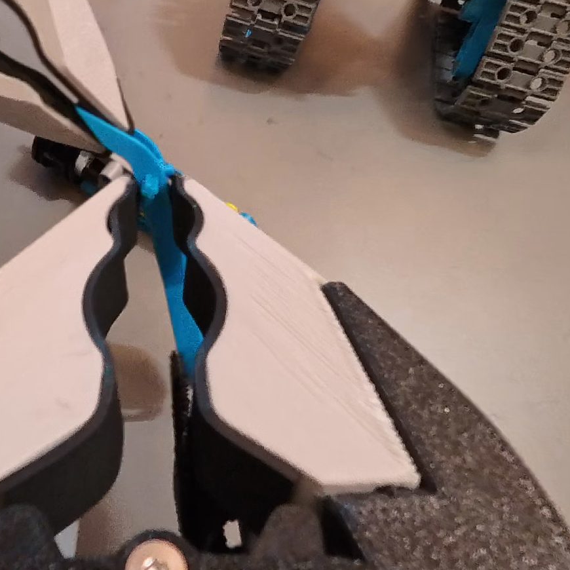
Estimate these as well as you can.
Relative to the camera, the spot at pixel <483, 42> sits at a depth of 26.8 cm.
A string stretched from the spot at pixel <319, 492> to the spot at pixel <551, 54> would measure 25.6 cm.
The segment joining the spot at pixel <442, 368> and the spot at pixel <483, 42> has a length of 15.5 cm.
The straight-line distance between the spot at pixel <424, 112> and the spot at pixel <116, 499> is 23.9 cm.
